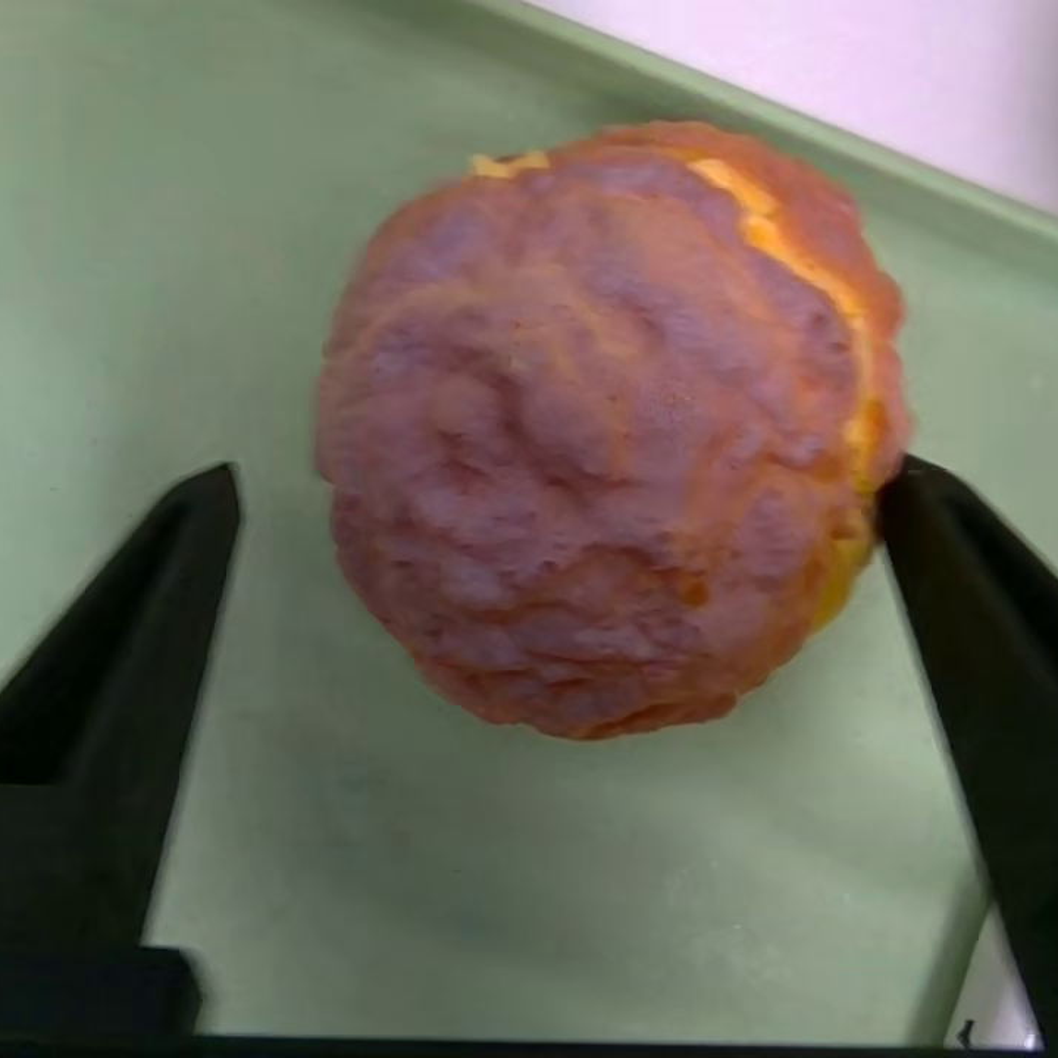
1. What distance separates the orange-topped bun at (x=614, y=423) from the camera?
0.089 m
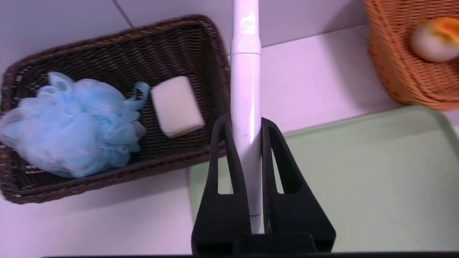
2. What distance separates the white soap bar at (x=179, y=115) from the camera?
0.334 m
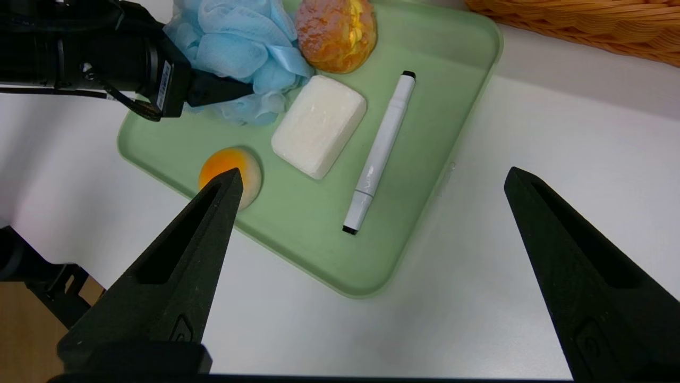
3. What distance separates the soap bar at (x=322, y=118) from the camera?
0.311 m
